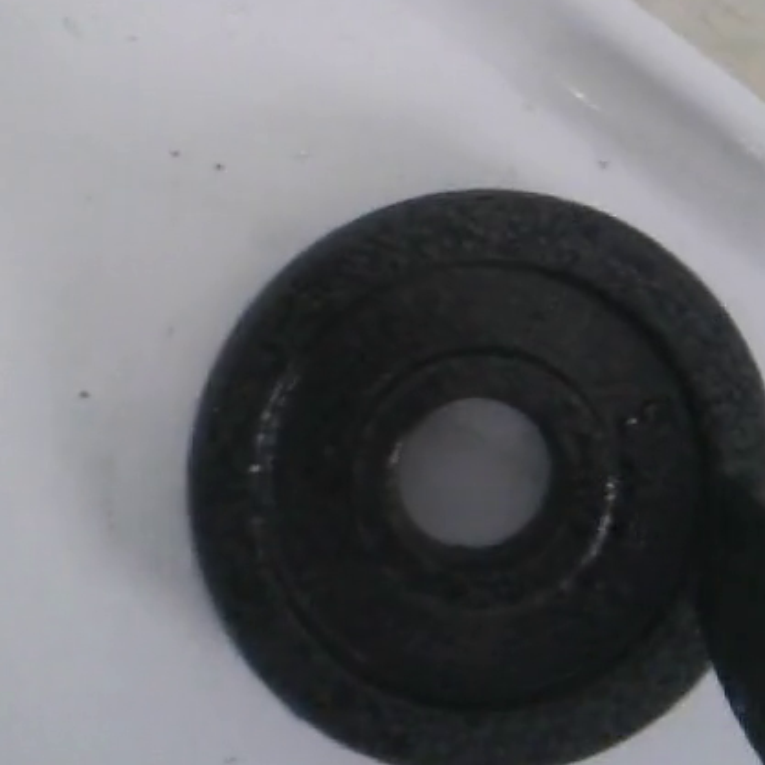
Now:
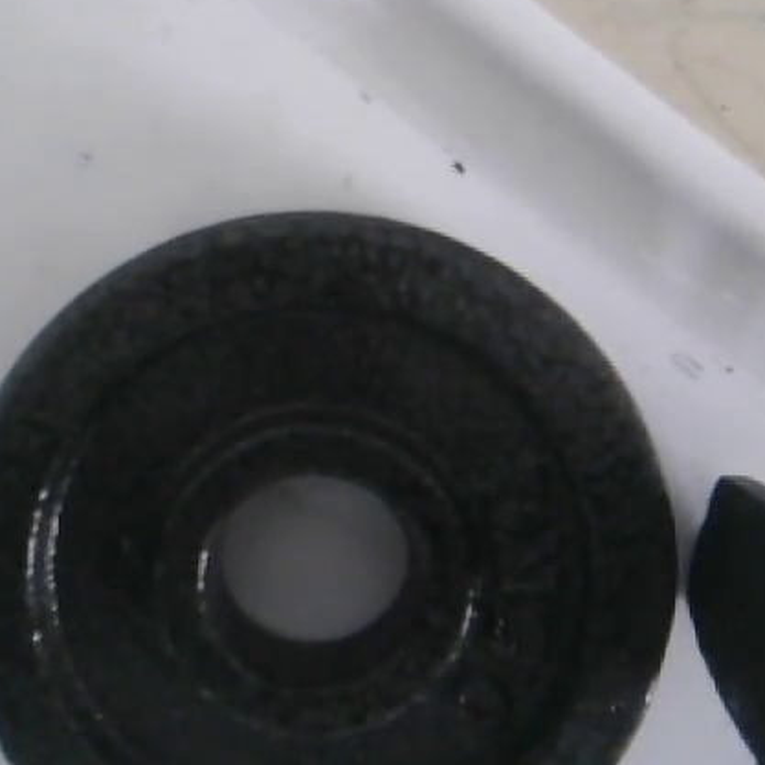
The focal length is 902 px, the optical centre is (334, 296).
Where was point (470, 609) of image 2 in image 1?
[608, 512]
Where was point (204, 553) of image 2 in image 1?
[394, 457]
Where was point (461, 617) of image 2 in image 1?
[600, 517]
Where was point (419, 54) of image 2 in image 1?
[574, 73]
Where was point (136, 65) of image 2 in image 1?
[350, 79]
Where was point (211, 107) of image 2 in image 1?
[407, 112]
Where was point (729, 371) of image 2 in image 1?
out of view
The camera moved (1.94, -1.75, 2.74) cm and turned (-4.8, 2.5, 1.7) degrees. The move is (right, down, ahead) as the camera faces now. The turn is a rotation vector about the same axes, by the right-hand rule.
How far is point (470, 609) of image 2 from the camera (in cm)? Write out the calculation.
Same point in image 1: (608, 512)
Lens distortion: small
With the camera's turn undone = (608, 512) rotated by (4.8, -2.5, -1.7) degrees = (567, 424)
Parallax in y = 424 - 609 = -185 px
Pixels from centre = 424 - 296 = 128 px
Depth = (focal length · move down - pixels from centre · move ahead) / parallax = (902 · (-1.75) - 128 · 2.74) / (-185) = (-1578.5 - 350.72) / (-185) = -1929.22 / (-185) = 10.4 cm
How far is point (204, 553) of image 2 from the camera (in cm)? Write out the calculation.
Same point in image 1: (394, 457)
Lens distortion: small
With the camera's turn undone = (394, 457) rotated by (4.8, -2.5, -1.7) degrees = (358, 379)
Parallax in y = 379 - 553 = -174 px
Pixels from centre = 379 - 296 = 83 px
Depth = (focal length · move down - pixels from centre · move ahead) / parallax = (902 · (-1.75) - 83 · 2.74) / (-174) = (-1578.5 - 227.42) / (-174) = -1805.92 / (-174) = 10.4 cm
